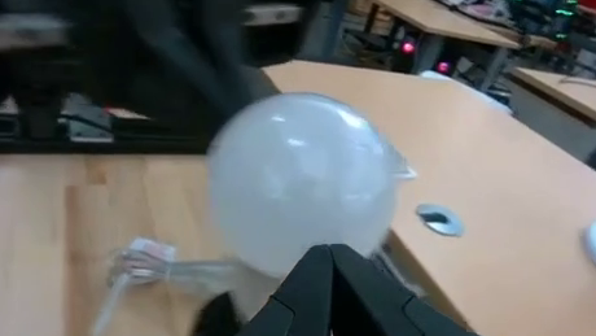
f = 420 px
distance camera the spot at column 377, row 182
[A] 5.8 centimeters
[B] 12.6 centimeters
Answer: [B]
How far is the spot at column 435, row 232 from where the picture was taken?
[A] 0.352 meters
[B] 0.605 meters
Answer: [B]
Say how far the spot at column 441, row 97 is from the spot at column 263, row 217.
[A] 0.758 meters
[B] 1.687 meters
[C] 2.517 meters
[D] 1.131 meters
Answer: [D]
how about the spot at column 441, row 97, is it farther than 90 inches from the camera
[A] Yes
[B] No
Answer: [B]
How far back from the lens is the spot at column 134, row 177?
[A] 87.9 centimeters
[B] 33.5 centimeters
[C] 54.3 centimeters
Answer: [C]
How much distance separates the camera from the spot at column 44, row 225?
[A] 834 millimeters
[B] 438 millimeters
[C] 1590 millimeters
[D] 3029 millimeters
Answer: [B]
